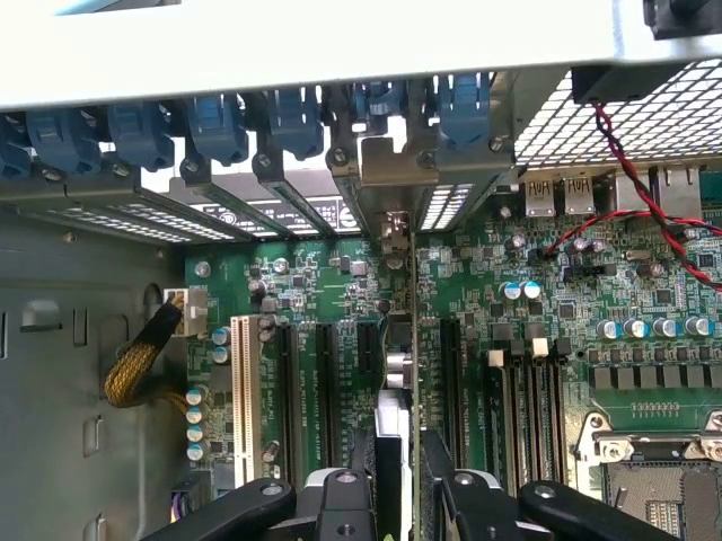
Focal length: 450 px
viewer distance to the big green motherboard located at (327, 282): 8.9 inches.
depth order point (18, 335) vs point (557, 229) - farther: Point (557, 229).
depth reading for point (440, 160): 4.6 inches.
